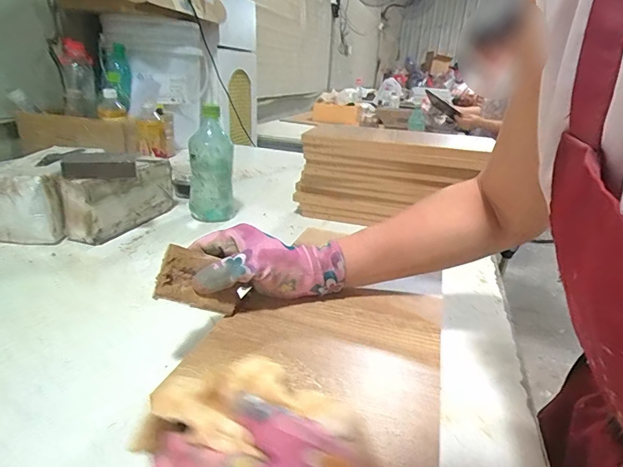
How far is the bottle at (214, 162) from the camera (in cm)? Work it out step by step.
Edges: (210, 102), (212, 222)
Physical size ≈ 22.0 cm
Size in the image = √((212 - 210)² + (222 - 102)²) = 120 px
Focal length ≈ 410 px
Distance = focal length · physical size / size in the image = 410 · 22.0 / 120 = 75.2 cm
